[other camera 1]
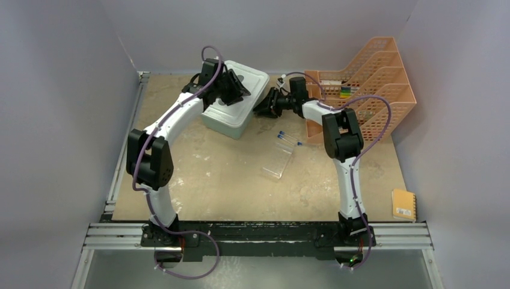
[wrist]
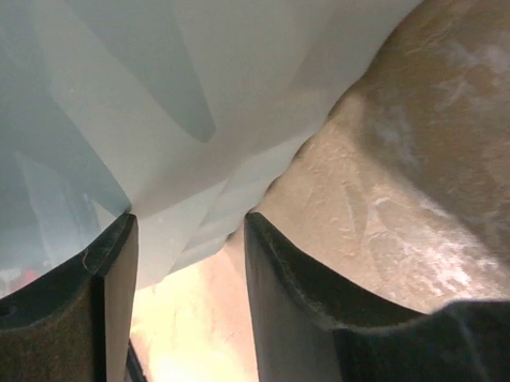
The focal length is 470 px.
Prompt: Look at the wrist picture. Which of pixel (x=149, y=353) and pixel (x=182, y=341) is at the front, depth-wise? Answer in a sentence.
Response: Between pixel (x=149, y=353) and pixel (x=182, y=341), the one that comes first in depth is pixel (x=182, y=341).

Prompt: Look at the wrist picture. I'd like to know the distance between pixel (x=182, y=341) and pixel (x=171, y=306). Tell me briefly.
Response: The straight-line distance between pixel (x=182, y=341) and pixel (x=171, y=306) is 3.1 cm.

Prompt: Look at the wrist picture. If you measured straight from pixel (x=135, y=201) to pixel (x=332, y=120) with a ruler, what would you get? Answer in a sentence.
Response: A string stretched from pixel (x=135, y=201) to pixel (x=332, y=120) would measure 7.7 cm.

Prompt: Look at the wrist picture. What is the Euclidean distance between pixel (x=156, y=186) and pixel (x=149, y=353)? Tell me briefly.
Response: Going straight from pixel (x=156, y=186) to pixel (x=149, y=353) covers 41.7 cm.

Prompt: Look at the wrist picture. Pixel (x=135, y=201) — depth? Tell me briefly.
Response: From the lens, pixel (x=135, y=201) is about 14.5 cm away.

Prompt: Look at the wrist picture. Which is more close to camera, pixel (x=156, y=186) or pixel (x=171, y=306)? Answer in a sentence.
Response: Of pixel (x=156, y=186) and pixel (x=171, y=306), the lower depth value goes to pixel (x=156, y=186).

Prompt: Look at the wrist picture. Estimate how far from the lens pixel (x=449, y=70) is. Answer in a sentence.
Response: The distance between the camera and pixel (x=449, y=70) comes out to 13.0 cm.

